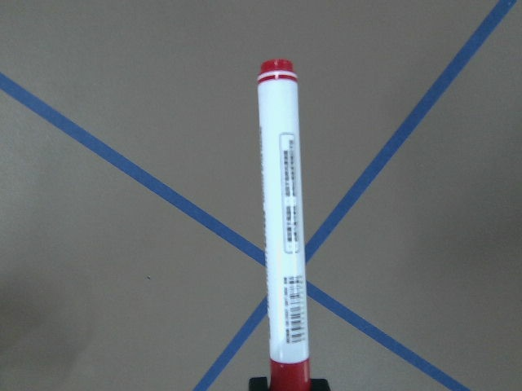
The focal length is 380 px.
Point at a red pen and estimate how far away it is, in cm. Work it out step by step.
Position in the image: (281, 212)
Opposite edges: (264, 225), (303, 224)
Size in pixels = √((303 - 264)² + (225 - 224)²) = 39 px
True size ≈ 1.4 cm
Depth = focal length · true size / size in pixels = 380 · 1.4 / 39 = 13.6 cm
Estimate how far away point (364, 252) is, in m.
0.30
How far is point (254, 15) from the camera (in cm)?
26.0
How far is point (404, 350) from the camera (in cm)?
32.5
